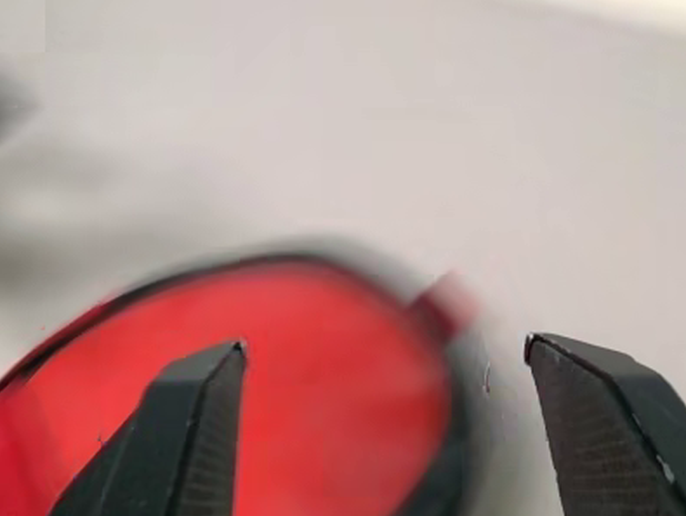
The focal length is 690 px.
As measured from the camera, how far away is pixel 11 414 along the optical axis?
10.30 inches

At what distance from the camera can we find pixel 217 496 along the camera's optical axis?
7.6 cm

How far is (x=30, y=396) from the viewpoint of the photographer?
26.6 cm

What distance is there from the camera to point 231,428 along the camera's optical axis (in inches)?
3.45

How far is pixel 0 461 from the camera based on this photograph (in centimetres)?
24.7

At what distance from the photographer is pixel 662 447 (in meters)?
0.069

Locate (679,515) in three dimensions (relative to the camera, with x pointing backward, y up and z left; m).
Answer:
(-0.063, -0.024, -0.031)

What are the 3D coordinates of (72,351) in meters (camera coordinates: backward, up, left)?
(-0.280, -0.039, 0.113)

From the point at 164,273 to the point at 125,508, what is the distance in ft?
0.875

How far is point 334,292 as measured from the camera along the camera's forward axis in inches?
10.98

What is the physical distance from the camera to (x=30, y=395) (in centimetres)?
26.7

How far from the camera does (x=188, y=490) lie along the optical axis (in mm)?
66

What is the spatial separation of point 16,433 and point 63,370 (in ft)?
0.101

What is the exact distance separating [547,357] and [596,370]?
1.8 centimetres

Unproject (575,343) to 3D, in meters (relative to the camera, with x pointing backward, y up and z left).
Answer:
(-0.098, -0.012, -0.033)

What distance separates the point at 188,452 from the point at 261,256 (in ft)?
0.784
